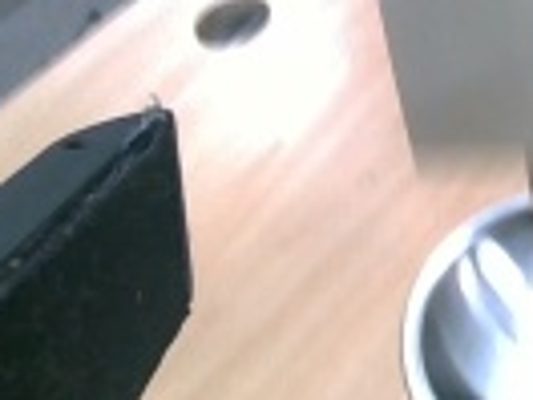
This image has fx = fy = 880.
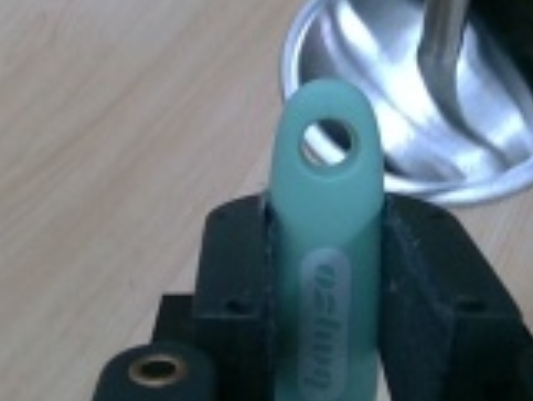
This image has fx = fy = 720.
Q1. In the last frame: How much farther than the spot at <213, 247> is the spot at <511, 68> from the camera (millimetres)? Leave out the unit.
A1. 241

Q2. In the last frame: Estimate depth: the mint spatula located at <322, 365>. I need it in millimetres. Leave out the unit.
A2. 112

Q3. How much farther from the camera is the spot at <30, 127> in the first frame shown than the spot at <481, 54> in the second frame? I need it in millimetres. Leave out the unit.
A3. 224

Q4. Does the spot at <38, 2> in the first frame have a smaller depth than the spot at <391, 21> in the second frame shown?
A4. no

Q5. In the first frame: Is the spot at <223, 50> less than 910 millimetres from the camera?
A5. yes

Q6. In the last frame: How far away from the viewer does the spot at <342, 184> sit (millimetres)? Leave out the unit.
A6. 99

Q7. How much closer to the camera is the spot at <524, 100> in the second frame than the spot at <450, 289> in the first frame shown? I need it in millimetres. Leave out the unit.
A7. 62

